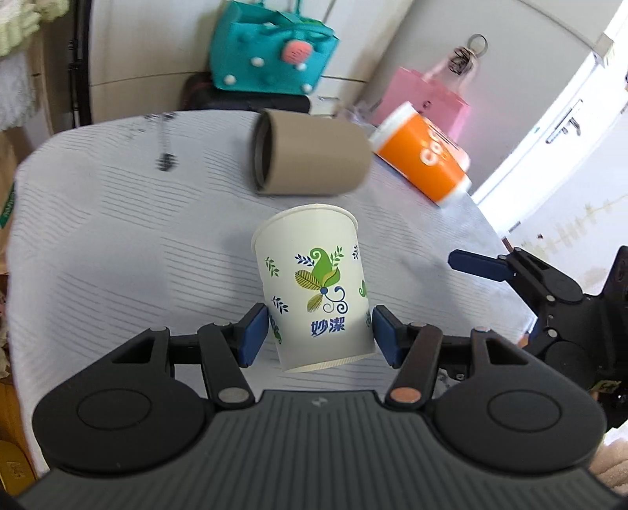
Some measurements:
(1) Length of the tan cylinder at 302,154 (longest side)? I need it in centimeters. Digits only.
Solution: 11.4
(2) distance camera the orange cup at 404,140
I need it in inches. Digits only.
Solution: 13.4
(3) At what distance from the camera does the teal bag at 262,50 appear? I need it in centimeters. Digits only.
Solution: 56.9
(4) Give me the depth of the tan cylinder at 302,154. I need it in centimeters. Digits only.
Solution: 22.8
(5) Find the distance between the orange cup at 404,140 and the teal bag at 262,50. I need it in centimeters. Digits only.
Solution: 45.9
